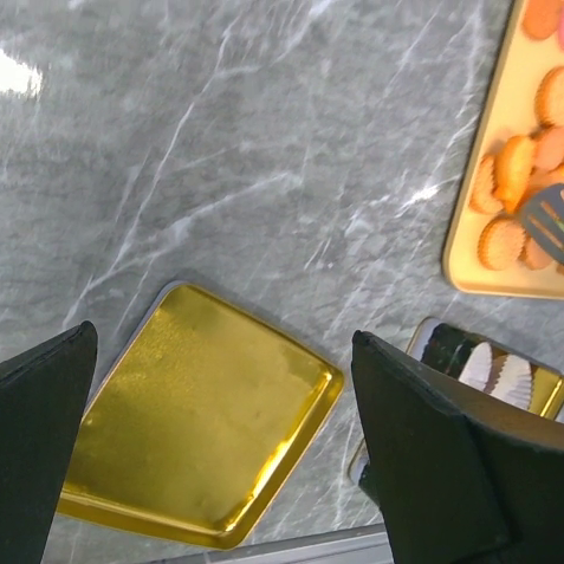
1. Work out how far left or right the orange cookie at <558, 96> is from the claw. Answer in a sentence.
Measured sideways from the fingers, the position of the orange cookie at <558, 96> is 263 millimetres to the right.
2. Camera view: the yellow tray at <212, 404> left or right of the gripper? Answer in a sentence.
Aligning the TCP with the yellow tray at <212, 404> requires a shift to the left.
3. What forward distance along the tool axis separates the fingertips from the orange cookie at <558, 96>? Answer in a sentence.
To be level with the orange cookie at <558, 96>, the gripper must still advance 280 millimetres.
4. How far in front of the tool tip does the yellow tray at <212, 404> sit along the gripper's pointing direction, ignoring sideways offset? Answer in a sentence.
Along where the gripper points, the separation between its tips and the yellow tray at <212, 404> is 65 millimetres.
